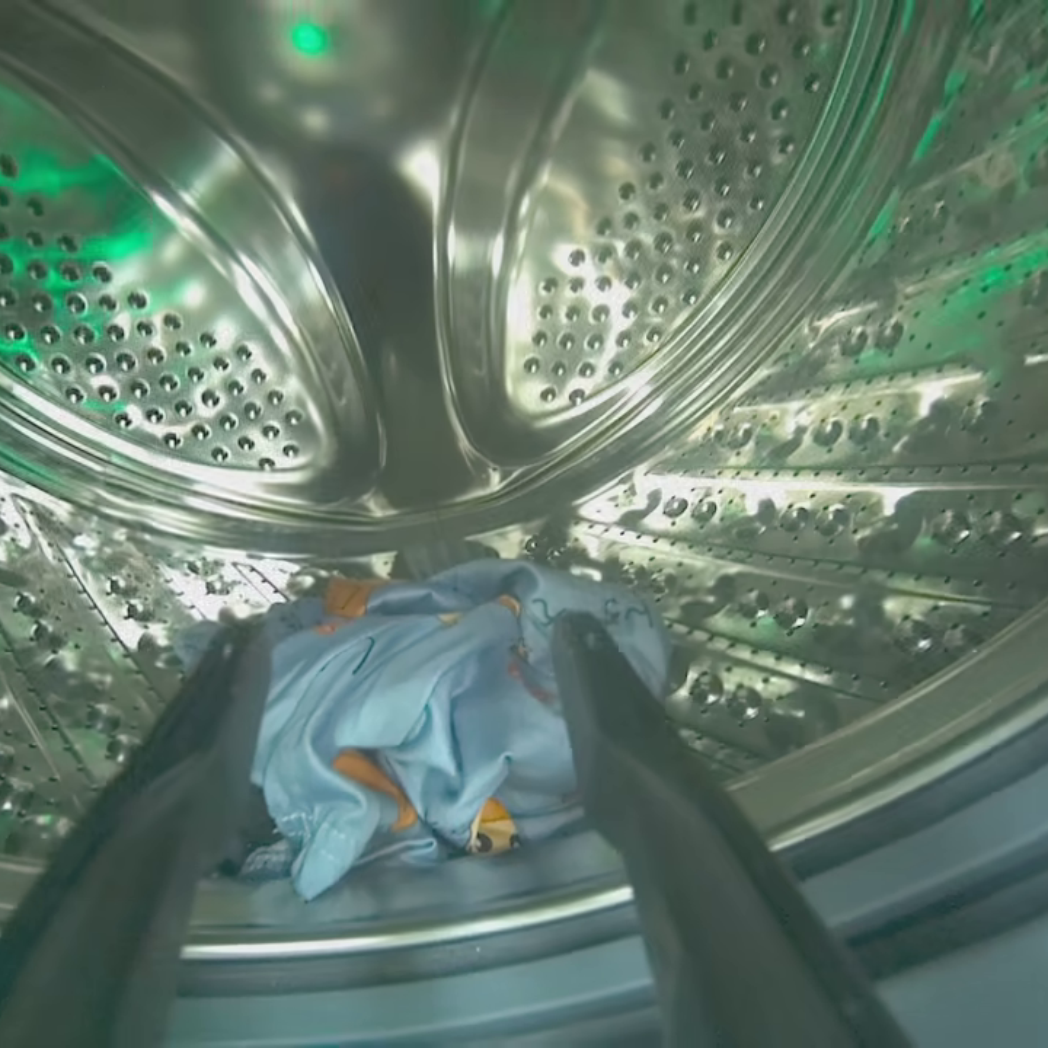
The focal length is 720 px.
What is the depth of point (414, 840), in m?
0.187
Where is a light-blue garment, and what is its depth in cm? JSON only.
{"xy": [418, 728], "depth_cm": 19.7}
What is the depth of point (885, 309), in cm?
29.6
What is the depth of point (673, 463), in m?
0.368
